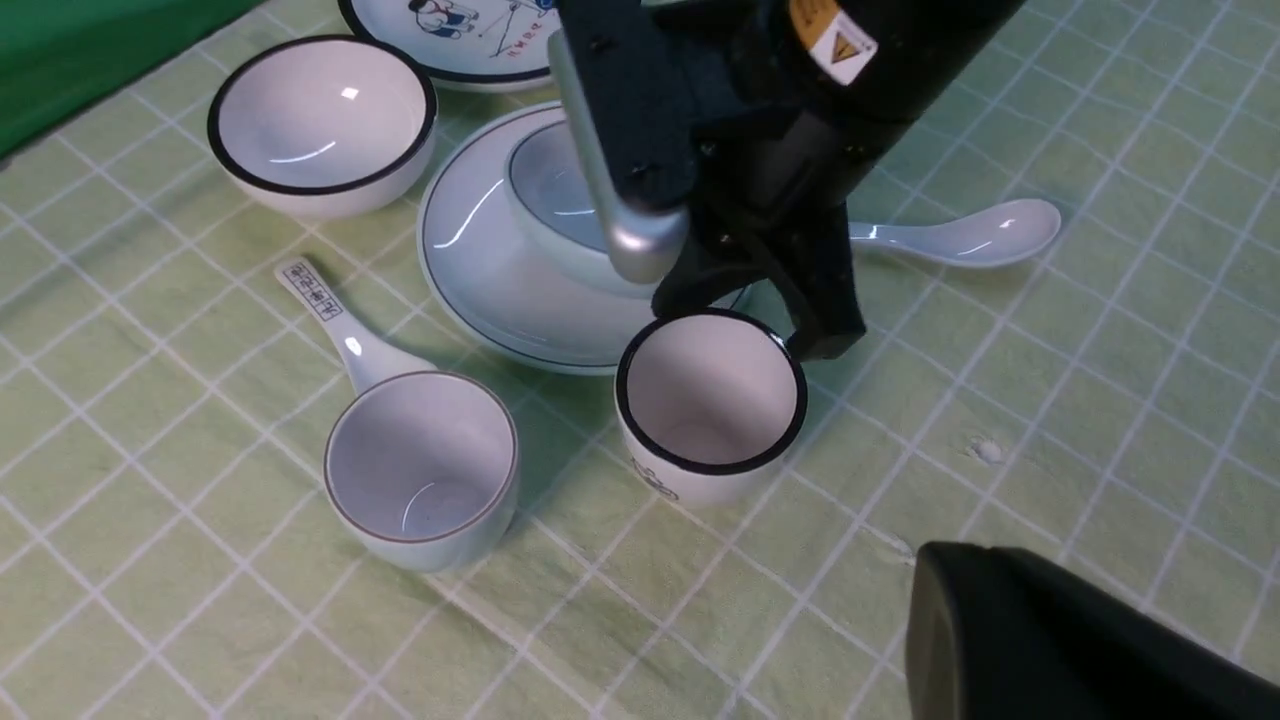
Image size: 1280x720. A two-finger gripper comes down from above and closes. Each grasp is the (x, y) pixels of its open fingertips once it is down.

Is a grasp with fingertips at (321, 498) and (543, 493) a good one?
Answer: Yes

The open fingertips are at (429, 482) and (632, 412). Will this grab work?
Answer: No

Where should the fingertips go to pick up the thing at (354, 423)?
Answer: [[323, 527], [536, 444]]

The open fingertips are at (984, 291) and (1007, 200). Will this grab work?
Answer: Yes

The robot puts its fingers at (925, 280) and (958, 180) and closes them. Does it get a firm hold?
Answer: No

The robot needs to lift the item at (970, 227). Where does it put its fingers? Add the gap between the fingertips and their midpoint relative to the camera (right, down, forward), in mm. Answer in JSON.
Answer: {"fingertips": [[985, 201], [1023, 289]], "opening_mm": 61, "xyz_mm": [196, -69, 494]}

